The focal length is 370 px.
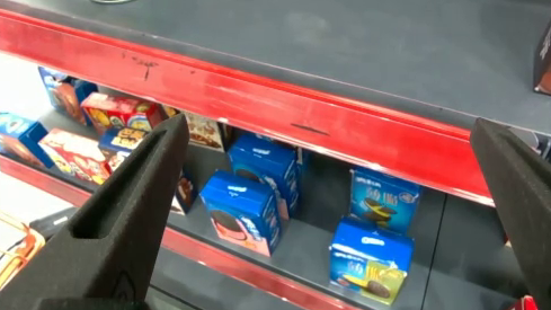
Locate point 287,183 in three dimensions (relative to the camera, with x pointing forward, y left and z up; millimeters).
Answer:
(594, -21, -45)

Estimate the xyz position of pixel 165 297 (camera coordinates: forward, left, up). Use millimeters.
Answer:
(689, 196, -255)

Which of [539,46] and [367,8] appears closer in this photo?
[539,46]

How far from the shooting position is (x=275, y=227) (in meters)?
0.603

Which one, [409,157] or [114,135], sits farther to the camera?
[114,135]

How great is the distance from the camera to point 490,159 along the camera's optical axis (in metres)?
0.105

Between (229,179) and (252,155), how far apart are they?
0.052 m

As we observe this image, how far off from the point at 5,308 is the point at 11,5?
1.197 feet

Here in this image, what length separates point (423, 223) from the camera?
0.614 m

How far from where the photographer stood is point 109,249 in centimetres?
7.6

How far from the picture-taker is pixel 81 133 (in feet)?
2.541

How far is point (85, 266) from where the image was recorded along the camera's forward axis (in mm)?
72

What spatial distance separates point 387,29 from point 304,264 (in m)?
0.438

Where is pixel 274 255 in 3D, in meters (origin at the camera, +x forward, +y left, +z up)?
(0.620, 0.000, -0.166)

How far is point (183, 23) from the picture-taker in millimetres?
293

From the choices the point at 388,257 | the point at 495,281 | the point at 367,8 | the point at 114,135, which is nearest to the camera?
the point at 367,8

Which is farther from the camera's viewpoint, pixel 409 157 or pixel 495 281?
pixel 495 281

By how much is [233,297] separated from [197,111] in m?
0.466

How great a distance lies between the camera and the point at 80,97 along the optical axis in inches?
28.80

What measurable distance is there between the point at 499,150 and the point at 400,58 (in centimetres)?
15.5

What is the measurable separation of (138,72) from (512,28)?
281 millimetres

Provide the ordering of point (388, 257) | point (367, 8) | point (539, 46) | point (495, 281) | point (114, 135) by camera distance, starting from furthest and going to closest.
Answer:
point (114, 135) → point (495, 281) → point (388, 257) → point (367, 8) → point (539, 46)

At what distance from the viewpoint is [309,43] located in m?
0.260
